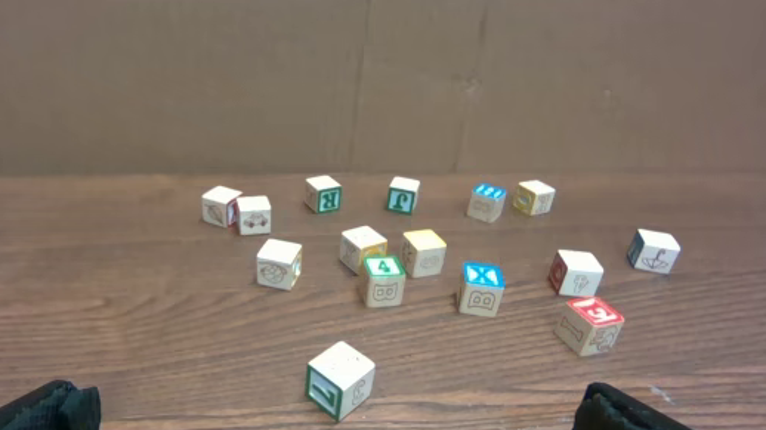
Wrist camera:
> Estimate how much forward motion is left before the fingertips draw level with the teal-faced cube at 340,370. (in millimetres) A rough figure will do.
Approximately 155mm.
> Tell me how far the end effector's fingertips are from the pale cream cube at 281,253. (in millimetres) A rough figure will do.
Something like 306mm.
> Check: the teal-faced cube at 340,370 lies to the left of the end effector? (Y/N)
N.
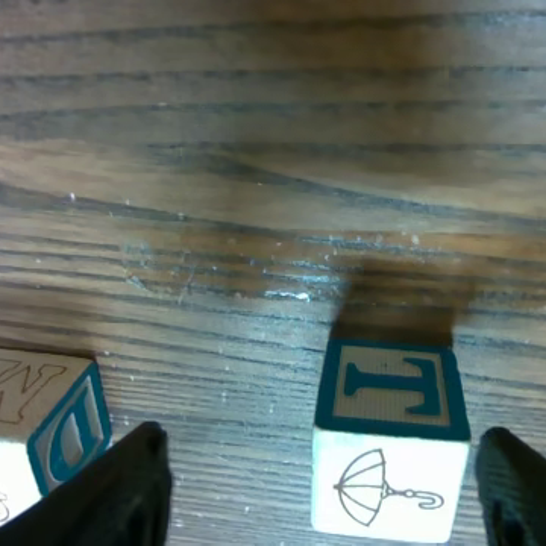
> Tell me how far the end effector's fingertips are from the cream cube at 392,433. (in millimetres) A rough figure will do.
Something like 12mm.
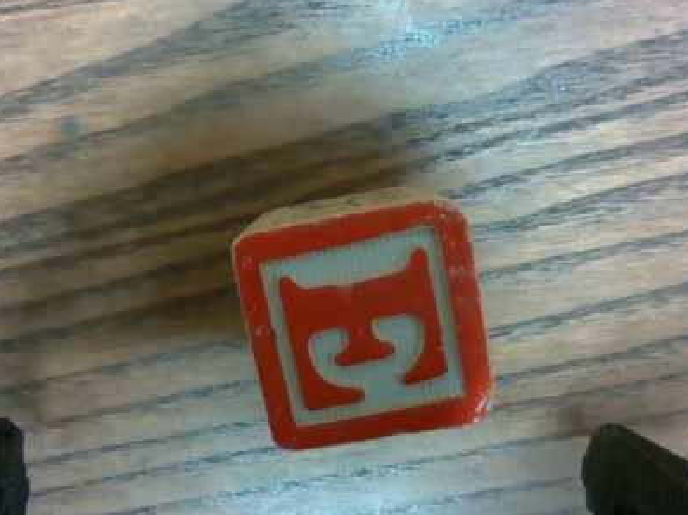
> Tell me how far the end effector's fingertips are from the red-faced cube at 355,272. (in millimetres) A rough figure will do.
Something like 40mm.
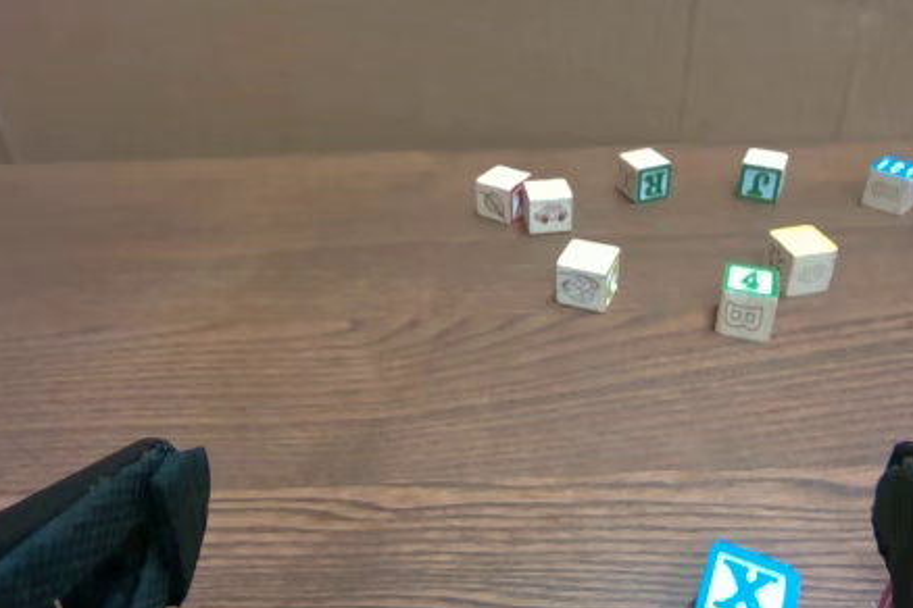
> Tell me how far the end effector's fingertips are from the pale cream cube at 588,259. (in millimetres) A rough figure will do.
Something like 305mm.
